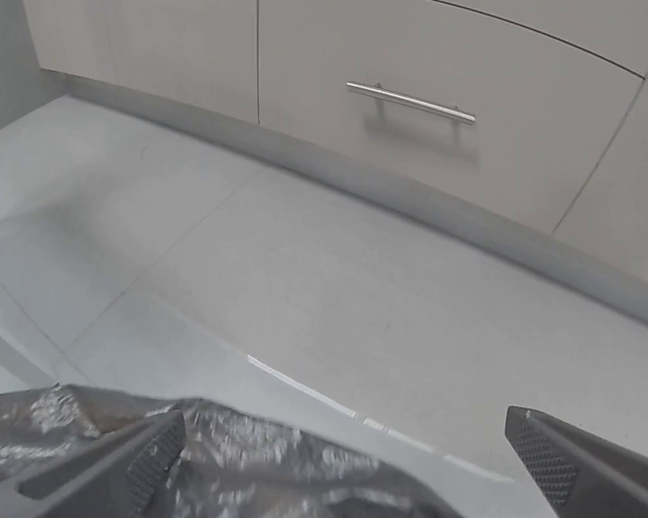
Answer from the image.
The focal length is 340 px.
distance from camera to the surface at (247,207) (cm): 55.1
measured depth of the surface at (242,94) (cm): 48.1
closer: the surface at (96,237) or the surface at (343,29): surface at (343,29)
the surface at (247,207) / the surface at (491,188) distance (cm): 37.1
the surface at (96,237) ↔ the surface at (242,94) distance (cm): 32.1
